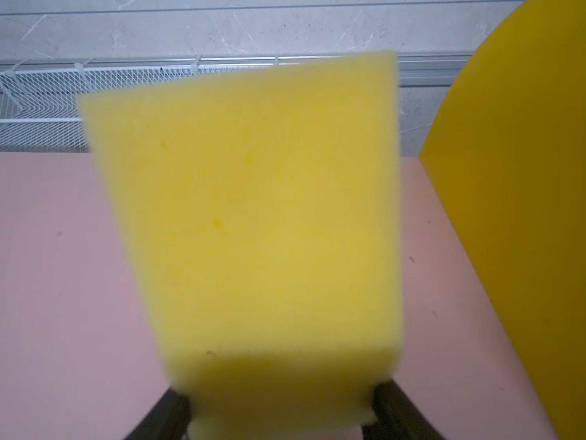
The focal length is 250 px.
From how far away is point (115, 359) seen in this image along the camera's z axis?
12.1 centimetres

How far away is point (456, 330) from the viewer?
13.3cm

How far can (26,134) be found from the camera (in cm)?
28.4

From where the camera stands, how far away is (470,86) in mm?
165

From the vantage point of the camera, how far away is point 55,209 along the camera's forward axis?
182 millimetres

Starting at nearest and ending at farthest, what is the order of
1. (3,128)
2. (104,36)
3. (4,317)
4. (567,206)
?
(567,206)
(4,317)
(3,128)
(104,36)

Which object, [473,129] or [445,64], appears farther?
[445,64]

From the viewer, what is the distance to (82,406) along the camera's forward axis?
0.109 m

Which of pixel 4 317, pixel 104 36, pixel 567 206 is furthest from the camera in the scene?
pixel 104 36

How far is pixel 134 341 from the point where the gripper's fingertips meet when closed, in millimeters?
85

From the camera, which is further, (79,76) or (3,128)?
(79,76)

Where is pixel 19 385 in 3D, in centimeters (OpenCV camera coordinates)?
(-13.1, 7.4, 11.3)

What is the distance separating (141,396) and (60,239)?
12.3 cm

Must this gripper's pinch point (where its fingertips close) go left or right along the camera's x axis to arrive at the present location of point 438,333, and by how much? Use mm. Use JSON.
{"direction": "right", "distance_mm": 81}

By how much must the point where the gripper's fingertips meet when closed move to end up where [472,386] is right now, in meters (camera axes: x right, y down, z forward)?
(0.088, 0.022, 0.023)

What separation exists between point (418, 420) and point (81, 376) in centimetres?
14.7

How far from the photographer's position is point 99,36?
31.2cm

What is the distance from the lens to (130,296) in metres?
0.141

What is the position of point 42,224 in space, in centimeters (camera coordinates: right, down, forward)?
(-18.3, 0.3, 17.3)

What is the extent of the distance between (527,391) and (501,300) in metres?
0.038

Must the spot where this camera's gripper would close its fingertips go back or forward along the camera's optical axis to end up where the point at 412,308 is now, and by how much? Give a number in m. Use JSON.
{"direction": "forward", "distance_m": 0.046}

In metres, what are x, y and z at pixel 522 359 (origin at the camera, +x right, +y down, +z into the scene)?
(0.111, 0.063, 0.123)

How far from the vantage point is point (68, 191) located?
19.4 centimetres

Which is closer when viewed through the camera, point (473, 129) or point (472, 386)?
point (472, 386)

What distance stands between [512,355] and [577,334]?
3.2cm

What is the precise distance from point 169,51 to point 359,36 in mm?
253

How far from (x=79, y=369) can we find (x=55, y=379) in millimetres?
10
